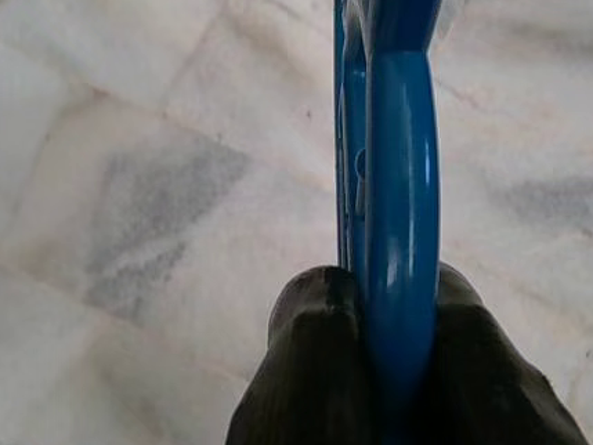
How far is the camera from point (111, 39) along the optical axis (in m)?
0.71

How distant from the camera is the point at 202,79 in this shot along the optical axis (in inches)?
27.52

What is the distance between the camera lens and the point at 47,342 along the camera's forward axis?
2.097 feet

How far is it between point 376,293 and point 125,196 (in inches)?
25.28

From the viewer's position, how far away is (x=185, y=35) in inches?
27.99

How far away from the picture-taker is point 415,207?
0.07m

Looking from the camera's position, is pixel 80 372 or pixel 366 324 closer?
pixel 366 324

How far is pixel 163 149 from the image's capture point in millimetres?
681

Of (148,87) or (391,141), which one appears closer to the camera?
(391,141)

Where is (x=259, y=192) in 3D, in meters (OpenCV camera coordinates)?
(-0.046, -0.036, 0.672)

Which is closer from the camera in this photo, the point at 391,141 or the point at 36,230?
the point at 391,141

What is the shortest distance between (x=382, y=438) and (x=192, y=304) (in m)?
0.60

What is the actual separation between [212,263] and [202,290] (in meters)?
0.03

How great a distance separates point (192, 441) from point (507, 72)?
23.12 inches

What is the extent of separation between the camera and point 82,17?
0.72 meters

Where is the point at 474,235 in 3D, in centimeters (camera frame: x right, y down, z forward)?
(21.2, 1.6, 66.4)

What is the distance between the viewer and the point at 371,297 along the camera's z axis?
0.07m

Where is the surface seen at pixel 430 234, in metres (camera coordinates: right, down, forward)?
(0.016, 0.001, 0.068)

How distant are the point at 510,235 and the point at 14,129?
0.62 m

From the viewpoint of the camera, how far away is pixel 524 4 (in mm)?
720

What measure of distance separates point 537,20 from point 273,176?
396 mm
